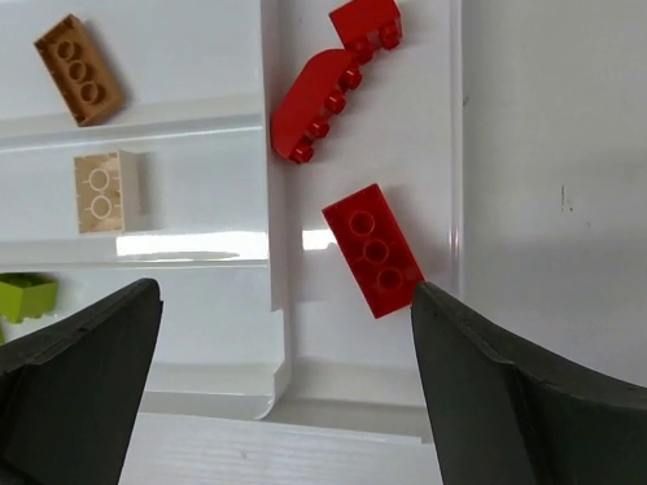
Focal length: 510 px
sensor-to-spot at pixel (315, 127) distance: 260 millimetres.
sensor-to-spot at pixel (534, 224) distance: 270 millimetres.
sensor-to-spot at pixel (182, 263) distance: 303 millimetres.
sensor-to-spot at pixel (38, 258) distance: 323 millimetres.
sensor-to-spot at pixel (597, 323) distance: 267 millimetres.
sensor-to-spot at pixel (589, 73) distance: 263 millimetres.
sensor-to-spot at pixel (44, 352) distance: 90 millimetres.
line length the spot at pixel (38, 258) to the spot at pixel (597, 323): 333 millimetres.
